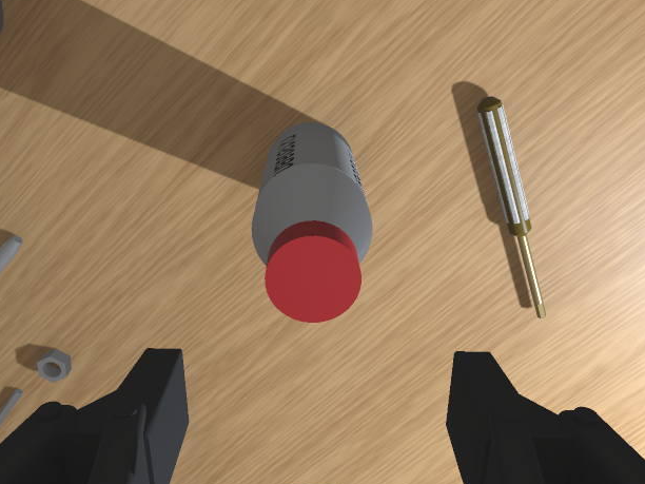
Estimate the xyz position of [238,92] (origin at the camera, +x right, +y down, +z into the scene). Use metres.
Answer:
(-0.042, -0.075, 0.288)

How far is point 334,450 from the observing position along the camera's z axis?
37.7 cm

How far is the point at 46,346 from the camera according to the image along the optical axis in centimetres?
34.2

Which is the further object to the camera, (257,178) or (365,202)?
(257,178)

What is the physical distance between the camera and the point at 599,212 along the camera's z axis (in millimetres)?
317

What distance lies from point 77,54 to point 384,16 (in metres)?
0.15

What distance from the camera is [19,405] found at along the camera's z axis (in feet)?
1.17

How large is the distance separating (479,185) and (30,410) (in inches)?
11.87

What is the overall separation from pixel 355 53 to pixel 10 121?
0.580 ft

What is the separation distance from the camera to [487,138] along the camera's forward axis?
11.45 inches

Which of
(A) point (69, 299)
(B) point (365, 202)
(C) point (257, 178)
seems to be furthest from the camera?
(A) point (69, 299)

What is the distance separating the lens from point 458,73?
287mm

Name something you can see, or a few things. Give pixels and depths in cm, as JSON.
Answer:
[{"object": "screwdriver", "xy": [509, 186], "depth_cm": 29.7}, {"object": "nut", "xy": [52, 371], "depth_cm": 34.4}, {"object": "plug", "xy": [0, 260], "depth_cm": 31.1}, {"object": "bottle", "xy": [311, 224], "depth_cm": 18.3}]

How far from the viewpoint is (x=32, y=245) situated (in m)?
0.32

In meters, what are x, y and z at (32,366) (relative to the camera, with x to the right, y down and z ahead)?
(-0.174, 0.075, 0.347)

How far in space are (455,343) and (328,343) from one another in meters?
0.08

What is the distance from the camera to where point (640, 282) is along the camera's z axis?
13.18 inches
